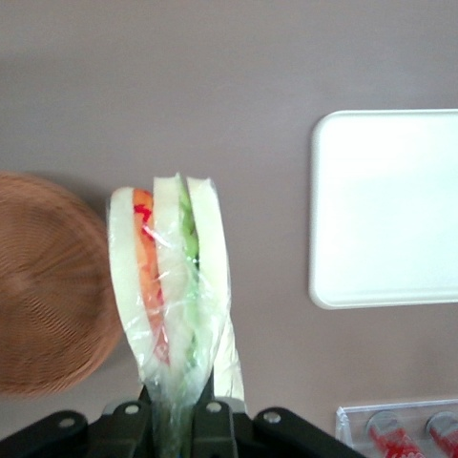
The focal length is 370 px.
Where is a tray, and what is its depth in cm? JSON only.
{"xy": [425, 205], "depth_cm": 49.8}
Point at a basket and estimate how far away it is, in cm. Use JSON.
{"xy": [14, 281], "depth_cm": 48.6}
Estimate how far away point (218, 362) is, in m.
0.147
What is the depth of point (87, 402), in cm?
54.2
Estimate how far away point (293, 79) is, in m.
0.458
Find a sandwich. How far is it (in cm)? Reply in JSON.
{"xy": [171, 286], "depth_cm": 13.4}
